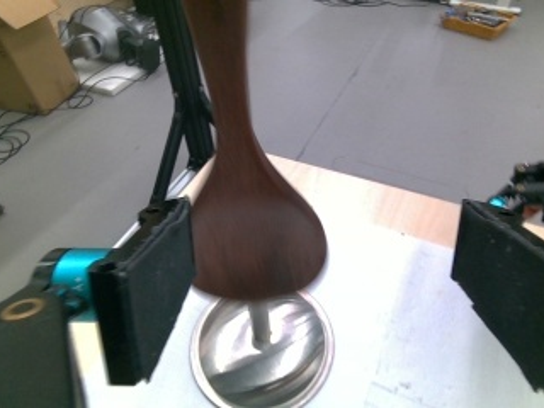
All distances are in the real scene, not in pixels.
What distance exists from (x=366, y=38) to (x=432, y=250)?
223.0 centimetres

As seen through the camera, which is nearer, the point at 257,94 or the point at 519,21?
the point at 257,94

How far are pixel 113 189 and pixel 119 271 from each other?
5.073ft

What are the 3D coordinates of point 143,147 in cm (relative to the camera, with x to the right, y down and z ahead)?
(-57.1, -25.5, 167.1)

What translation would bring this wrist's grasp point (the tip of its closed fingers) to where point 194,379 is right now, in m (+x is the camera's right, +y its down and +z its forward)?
(-0.090, 0.166, 0.252)

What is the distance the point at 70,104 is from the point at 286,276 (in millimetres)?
2088

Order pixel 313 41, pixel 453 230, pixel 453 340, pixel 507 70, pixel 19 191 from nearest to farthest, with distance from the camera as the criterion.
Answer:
pixel 453 340
pixel 453 230
pixel 19 191
pixel 507 70
pixel 313 41

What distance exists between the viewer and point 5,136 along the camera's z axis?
1761 millimetres

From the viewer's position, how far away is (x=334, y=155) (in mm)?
1566

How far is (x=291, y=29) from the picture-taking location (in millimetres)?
2470

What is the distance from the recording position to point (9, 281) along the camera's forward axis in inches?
47.57

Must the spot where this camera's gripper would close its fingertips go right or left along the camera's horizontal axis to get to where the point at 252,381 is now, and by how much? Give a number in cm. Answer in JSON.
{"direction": "left", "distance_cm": 3.3}

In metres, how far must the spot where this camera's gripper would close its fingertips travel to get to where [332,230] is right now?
0.380

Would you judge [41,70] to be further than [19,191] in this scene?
Yes

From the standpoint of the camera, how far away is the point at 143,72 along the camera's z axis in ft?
6.818

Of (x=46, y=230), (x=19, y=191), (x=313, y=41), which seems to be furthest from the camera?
(x=313, y=41)

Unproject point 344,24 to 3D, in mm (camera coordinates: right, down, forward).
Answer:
(498, -1230, 2501)

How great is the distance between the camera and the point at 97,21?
79.54 inches

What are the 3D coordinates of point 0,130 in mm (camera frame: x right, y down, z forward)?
(-1288, -352, 1798)

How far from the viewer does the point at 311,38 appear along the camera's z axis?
236.5cm

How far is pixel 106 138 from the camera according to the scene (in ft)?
5.636

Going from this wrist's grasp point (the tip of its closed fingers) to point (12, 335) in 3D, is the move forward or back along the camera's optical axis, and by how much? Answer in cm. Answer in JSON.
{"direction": "back", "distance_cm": 5.7}

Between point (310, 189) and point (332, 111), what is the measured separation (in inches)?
52.18

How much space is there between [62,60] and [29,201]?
82.9 cm

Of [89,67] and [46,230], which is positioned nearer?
[46,230]

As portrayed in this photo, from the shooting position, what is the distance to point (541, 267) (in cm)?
7.0

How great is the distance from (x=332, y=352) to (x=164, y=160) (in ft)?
3.638
